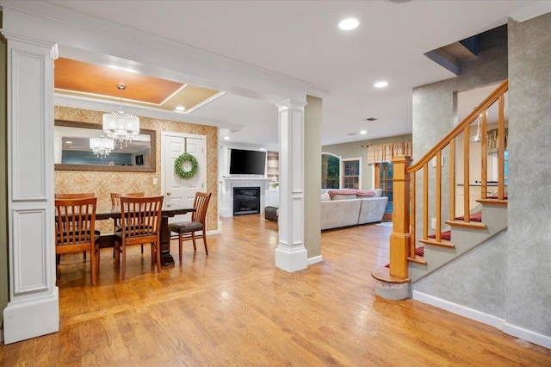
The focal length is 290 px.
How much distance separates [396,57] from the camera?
2.85 meters

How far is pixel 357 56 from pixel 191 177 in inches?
159

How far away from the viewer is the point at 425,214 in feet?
8.59

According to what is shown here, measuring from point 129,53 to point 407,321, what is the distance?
3.17m

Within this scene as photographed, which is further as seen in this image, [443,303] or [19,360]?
[443,303]

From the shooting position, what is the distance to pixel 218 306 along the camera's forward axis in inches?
101

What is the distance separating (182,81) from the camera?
2.89m

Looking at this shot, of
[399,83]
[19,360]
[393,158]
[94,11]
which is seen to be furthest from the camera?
[399,83]

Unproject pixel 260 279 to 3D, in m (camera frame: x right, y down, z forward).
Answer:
(-0.17, 1.09, 3.25)

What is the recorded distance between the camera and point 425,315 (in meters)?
2.37

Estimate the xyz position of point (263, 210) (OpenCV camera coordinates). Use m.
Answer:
(-0.44, 0.96, 10.16)

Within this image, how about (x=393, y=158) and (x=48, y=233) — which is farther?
(x=393, y=158)

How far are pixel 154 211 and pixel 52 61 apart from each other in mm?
1805

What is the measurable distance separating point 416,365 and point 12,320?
8.76 ft

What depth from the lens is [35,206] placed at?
2.02m

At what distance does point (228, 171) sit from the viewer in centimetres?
948

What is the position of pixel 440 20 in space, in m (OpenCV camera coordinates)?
(1.28, -1.26, 2.21)

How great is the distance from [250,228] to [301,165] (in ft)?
11.6

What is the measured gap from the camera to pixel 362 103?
4.61m

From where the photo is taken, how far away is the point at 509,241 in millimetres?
2072

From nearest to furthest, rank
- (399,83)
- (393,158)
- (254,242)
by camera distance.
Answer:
(393,158) < (399,83) < (254,242)

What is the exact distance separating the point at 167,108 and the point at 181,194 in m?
1.65

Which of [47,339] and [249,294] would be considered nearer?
[47,339]
